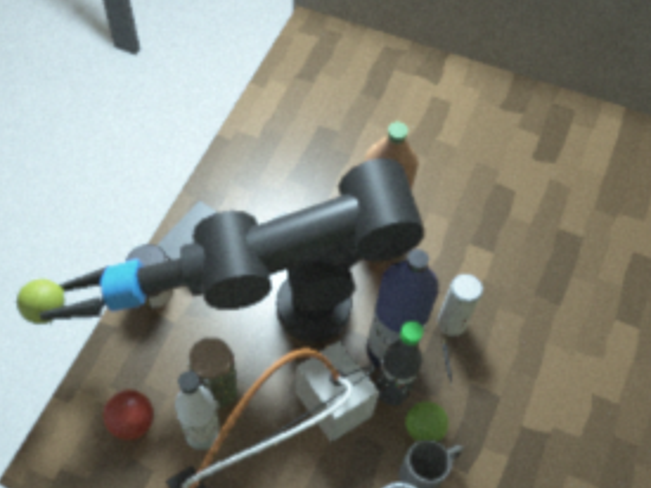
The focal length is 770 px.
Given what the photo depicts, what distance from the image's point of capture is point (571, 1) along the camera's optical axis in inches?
61.52

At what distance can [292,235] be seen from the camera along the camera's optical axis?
1.137 metres

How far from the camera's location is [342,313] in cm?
136.9

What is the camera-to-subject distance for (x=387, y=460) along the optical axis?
1265 millimetres

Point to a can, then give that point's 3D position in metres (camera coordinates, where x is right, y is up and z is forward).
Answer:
(460, 304), at (0.222, -0.102, 1.296)

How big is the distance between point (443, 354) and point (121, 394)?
22.23 inches

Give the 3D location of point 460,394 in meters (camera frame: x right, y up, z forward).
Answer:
(0.232, -0.261, 1.336)

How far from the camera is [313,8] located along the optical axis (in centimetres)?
181.9

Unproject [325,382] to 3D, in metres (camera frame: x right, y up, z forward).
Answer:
(-0.001, -0.220, 1.210)

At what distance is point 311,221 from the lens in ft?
3.750

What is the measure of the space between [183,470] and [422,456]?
0.393 metres

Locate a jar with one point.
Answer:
(214, 370)

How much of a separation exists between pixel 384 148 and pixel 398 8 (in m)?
0.588

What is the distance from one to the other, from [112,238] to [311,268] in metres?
1.224

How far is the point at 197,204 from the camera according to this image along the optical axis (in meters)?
1.473

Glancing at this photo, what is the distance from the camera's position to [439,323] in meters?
1.391

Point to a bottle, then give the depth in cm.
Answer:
[401,366], 119.1 cm
